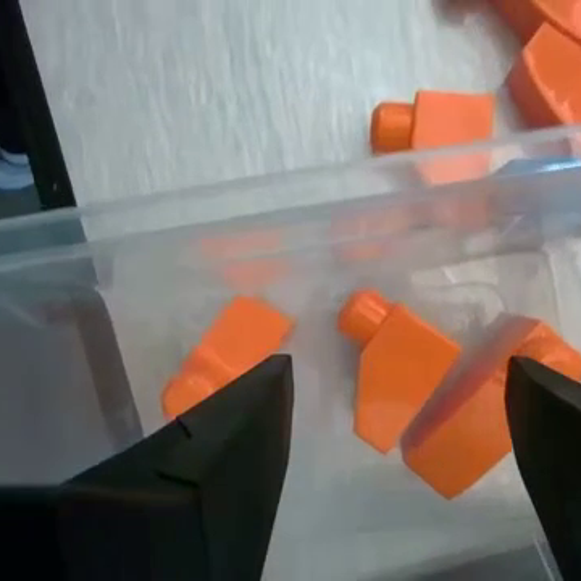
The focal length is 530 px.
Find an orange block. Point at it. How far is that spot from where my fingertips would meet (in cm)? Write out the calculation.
Where the fingertips would meet: pixel (407, 378), depth ~ 10.9 cm
Orange block: pixel (250, 330), depth ~ 25.3 cm
Ahead = object depth - fingertip depth = 25.3 - 10.9 = 14.4 cm
Right of the fingertips ~ -6.2 cm
Down from the fingertips ~ 0.1 cm
Total distance = sqrt(ahead**2 + right**2 + down**2) = sqrt(14.4**2 + (-6.2)**2 + 0.1**2) = 15.7 cm
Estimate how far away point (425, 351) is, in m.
0.25
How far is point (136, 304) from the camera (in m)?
0.29
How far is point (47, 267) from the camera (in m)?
0.15
